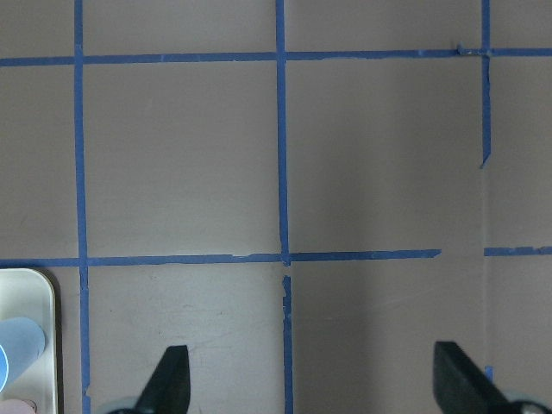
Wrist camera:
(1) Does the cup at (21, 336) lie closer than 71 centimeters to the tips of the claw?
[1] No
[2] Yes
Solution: [2]
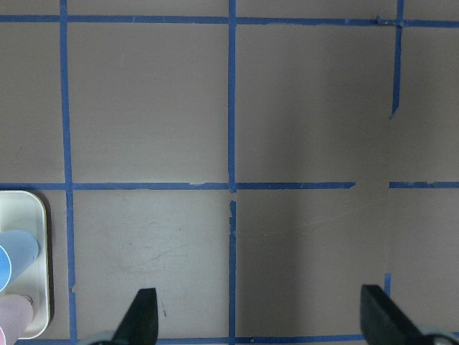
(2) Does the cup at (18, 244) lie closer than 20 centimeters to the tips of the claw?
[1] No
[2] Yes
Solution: [1]
